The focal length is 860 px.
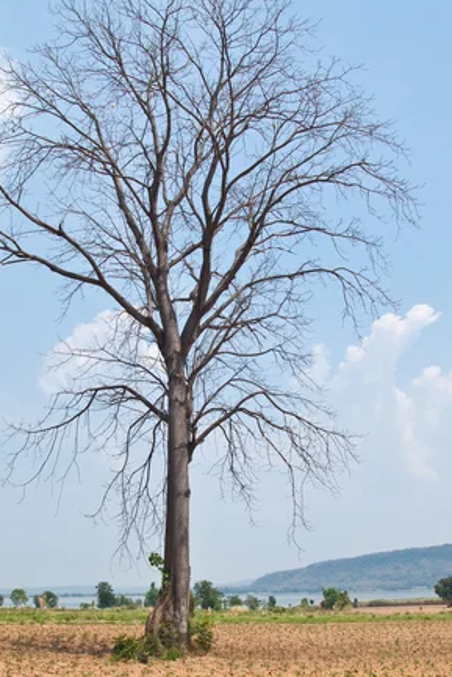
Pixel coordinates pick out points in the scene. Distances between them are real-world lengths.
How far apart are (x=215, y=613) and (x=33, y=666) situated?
87.7ft

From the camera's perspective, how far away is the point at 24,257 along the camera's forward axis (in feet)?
54.4

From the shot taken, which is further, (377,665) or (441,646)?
(441,646)

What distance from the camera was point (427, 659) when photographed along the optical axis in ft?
52.1

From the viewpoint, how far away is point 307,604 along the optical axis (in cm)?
4899

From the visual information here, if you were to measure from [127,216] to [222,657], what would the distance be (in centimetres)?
865

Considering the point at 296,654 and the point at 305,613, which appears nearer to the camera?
the point at 296,654

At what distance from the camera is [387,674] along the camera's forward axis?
12998 millimetres

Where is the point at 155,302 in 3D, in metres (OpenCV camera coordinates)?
(-1.43, -0.73, 17.46)

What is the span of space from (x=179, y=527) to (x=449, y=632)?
458 inches

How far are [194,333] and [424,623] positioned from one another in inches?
671

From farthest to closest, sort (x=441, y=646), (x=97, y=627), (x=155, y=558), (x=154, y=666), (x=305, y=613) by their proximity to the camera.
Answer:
1. (x=305, y=613)
2. (x=97, y=627)
3. (x=441, y=646)
4. (x=155, y=558)
5. (x=154, y=666)

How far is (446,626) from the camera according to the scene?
26.8m

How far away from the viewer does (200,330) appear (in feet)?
56.4

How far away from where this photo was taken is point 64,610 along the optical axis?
123 ft

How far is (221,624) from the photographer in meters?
27.4

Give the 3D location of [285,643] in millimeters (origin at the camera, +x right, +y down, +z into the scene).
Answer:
(1316, 6760, 18959)

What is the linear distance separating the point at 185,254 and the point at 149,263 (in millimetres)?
1011

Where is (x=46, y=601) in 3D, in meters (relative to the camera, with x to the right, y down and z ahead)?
(-9.22, 13.46, 43.65)

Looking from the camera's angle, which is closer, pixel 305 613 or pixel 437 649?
pixel 437 649

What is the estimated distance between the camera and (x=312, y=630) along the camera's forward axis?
943 inches

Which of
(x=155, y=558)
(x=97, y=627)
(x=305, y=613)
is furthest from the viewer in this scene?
(x=305, y=613)

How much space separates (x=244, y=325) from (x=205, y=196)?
8.96 ft
